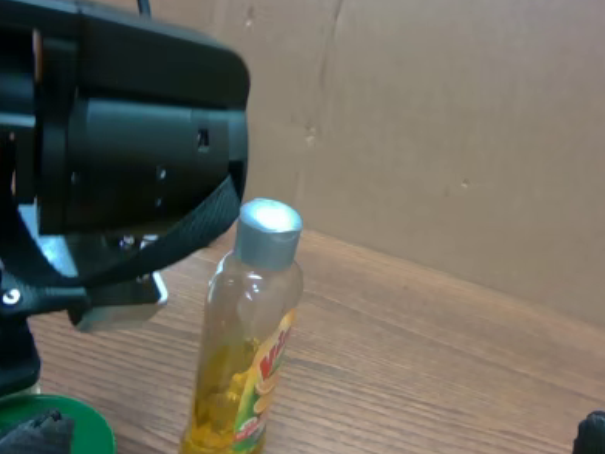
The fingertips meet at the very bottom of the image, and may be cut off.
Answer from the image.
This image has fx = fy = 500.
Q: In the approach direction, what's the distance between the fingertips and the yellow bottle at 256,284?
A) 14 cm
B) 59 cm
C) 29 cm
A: A) 14 cm
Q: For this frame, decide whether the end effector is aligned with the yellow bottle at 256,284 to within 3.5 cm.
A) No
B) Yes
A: A) No
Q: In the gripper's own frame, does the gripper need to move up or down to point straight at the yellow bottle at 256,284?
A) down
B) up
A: A) down
